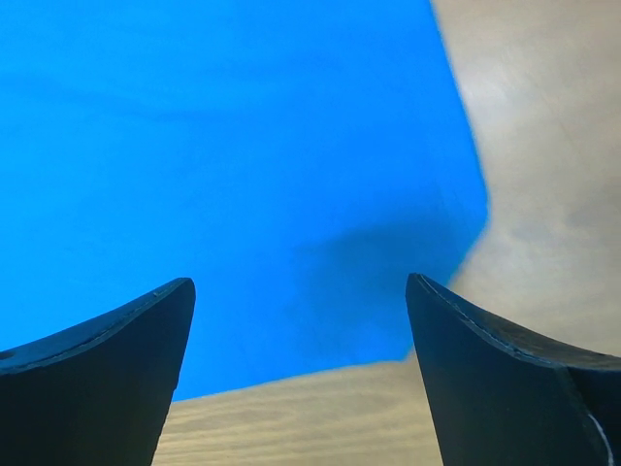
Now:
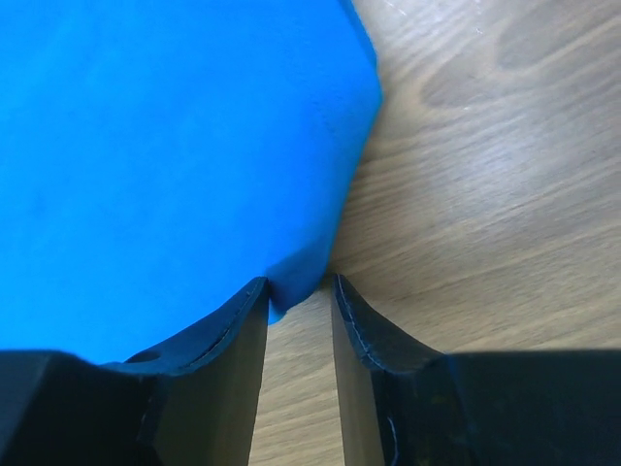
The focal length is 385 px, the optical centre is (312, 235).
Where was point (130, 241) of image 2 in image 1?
[270, 279]
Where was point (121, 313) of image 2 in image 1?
[240, 331]
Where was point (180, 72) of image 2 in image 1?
[350, 178]
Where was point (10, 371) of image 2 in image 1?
on the gripper
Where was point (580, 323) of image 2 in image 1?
hidden
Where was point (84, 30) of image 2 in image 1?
[292, 138]
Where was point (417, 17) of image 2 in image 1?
[516, 184]
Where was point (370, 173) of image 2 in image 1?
[462, 272]
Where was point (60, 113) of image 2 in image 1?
[253, 182]
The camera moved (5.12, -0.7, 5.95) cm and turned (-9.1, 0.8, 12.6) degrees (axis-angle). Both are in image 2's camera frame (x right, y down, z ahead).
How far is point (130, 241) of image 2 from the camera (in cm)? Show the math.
In image 1: (270, 279)
Lens distortion: small
With the camera's turn undone = (270, 279) rotated by (9.1, -0.8, -12.6) degrees = (269, 227)
Disparity in x = 269 − 130 = 139 px
Pixels from centre = 269 − 312 = -43 px
Depth = (focal length × move right − pixels from centre × move ahead) ÷ disparity = (385 × 5.12 − (-43) × 5.95) ÷ 139 = (1971.2 − (-255.85)) ÷ 139 = 2227.05 ÷ 139 = 16.0 cm
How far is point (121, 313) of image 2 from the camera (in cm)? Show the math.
In image 1: (240, 331)
Lens distortion: small
With the camera's turn undone = (240, 331) rotated by (9.1, -0.8, -12.6) degrees = (252, 282)
Disparity in x = 252 − 121 = 131 px
Pixels from centre = 252 − 312 = -60 px
Depth = (focal length × move right − pixels from centre × move ahead) ÷ disparity = (385 × 5.12 − (-60) × 5.95) ÷ 131 = (1971.2 − (-357)) ÷ 131 = 2328.2 ÷ 131 = 17.8 cm
